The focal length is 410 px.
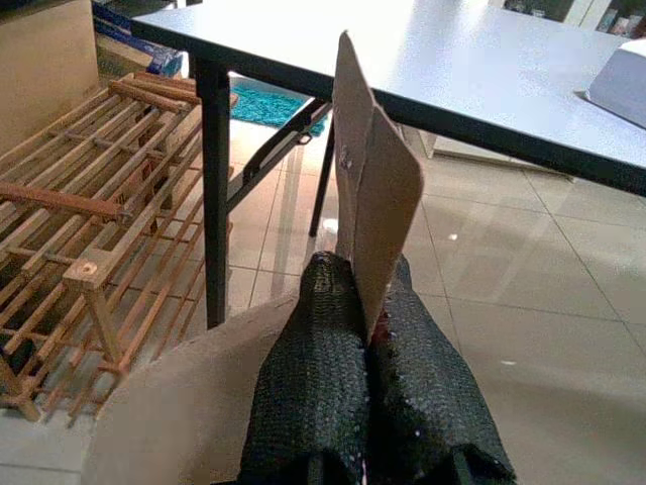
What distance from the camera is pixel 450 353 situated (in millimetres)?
63

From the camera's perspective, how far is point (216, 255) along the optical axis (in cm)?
58.8

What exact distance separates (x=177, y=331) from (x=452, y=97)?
74.7 cm

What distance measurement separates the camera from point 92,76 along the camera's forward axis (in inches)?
33.43

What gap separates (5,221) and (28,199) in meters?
0.039

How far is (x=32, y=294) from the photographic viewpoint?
678 mm

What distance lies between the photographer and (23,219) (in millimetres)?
530

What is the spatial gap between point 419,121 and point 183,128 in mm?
565

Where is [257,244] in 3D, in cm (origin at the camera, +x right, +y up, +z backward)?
(-18.5, -1.5, -114.0)

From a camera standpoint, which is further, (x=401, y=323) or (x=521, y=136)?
(x=521, y=136)

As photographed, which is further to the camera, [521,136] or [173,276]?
[173,276]

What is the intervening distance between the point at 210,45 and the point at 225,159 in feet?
0.493

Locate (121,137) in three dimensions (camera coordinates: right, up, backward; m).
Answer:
(-0.321, 0.159, -0.644)

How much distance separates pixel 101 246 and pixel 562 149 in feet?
1.613

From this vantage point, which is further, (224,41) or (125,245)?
(125,245)

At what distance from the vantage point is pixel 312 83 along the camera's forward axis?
35.1 centimetres

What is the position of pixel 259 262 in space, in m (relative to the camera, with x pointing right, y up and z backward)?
(-0.170, -0.063, -1.086)

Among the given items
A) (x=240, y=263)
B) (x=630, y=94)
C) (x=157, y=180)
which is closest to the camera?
(x=630, y=94)

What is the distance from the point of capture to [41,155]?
1.953 ft

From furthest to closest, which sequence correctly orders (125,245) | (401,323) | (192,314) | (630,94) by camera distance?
(192,314) > (125,245) > (630,94) > (401,323)

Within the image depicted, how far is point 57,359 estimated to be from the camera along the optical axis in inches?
29.76

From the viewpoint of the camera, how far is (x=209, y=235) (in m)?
0.559
